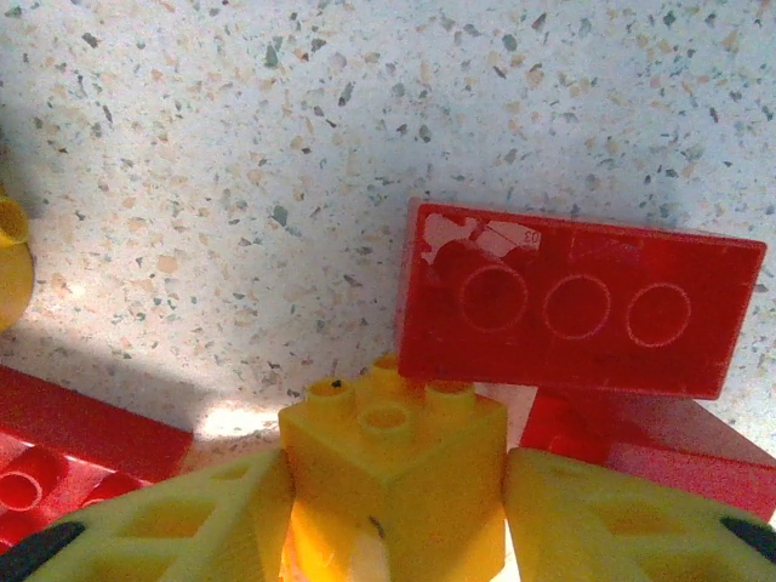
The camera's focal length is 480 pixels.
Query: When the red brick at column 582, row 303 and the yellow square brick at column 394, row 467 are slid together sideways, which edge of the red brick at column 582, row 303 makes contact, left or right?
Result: left
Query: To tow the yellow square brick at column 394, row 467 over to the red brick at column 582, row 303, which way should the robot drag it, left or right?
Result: right
